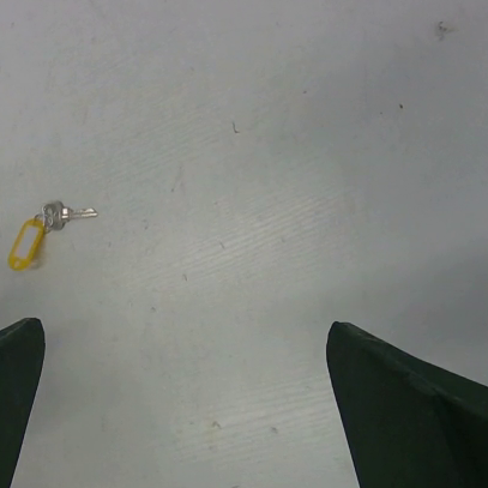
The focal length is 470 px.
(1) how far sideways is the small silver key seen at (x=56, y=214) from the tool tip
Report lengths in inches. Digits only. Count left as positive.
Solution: 4.5
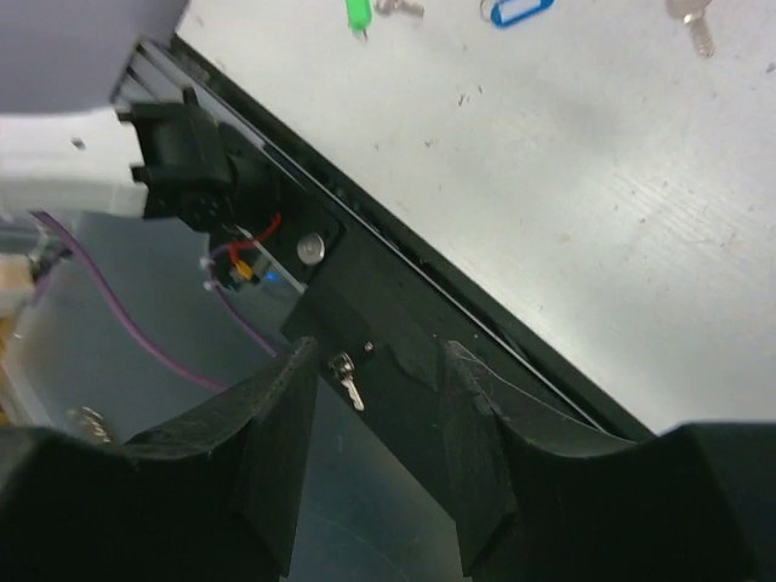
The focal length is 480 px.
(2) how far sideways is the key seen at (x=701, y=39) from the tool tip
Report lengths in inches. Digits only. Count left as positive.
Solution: -8.2
